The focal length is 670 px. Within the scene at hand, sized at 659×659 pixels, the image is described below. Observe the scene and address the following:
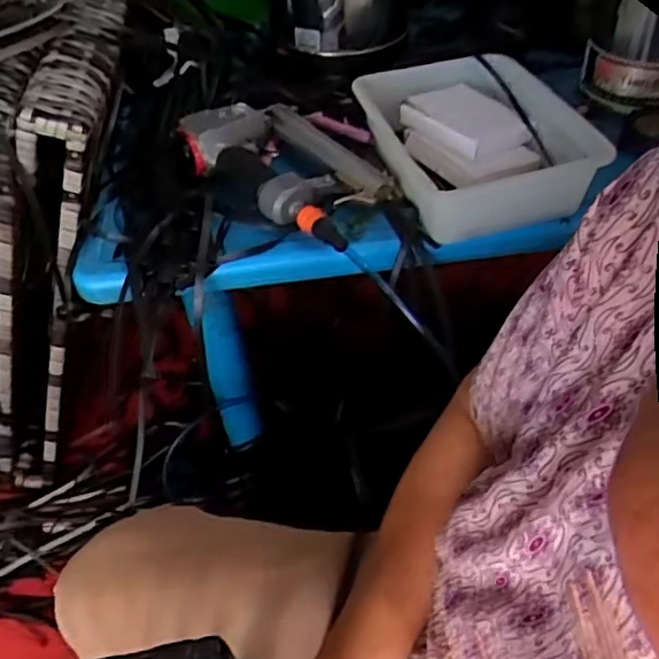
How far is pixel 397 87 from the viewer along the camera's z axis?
81.1 cm

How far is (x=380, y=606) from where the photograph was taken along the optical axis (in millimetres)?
396

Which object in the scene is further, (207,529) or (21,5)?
(21,5)

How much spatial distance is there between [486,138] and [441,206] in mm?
143

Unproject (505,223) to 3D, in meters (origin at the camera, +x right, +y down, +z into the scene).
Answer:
(0.184, -0.111, 0.704)

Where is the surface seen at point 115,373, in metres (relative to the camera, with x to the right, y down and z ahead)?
(-0.383, 0.079, 1.203)

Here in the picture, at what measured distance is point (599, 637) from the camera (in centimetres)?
24.0

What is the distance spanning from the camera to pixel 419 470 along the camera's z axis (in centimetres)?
46.6

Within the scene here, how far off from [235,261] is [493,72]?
1.351 ft

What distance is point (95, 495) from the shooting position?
1.09 metres

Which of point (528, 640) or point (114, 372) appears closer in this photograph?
point (528, 640)

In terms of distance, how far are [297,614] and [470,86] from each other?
0.63 metres

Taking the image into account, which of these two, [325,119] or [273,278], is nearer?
[273,278]

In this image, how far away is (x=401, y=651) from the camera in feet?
1.27

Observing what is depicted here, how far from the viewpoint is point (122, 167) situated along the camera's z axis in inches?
32.91

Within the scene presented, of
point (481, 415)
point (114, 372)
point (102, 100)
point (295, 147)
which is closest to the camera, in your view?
point (481, 415)

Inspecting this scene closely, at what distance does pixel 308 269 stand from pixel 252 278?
62 mm

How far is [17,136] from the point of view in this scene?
0.65m

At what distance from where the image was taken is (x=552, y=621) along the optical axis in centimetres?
26.9

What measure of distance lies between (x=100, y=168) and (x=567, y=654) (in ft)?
2.48

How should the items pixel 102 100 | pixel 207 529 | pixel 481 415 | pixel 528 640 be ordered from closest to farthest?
pixel 528 640 → pixel 481 415 → pixel 207 529 → pixel 102 100

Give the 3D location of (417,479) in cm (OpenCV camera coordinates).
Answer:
(6.0, 10.3, 46.1)

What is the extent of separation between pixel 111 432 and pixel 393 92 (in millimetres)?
754
